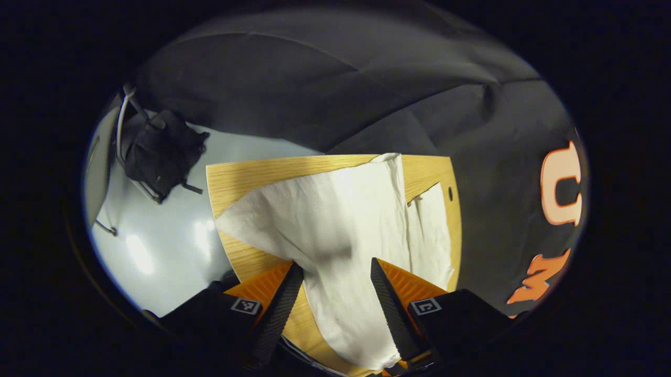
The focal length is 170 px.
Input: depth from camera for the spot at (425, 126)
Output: 486 millimetres.
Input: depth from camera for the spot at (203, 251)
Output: 578 millimetres.
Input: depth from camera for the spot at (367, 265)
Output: 190 millimetres.
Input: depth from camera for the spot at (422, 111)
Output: 435 millimetres.
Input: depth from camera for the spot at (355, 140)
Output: 610 millimetres.
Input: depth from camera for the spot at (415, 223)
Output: 281 millimetres.
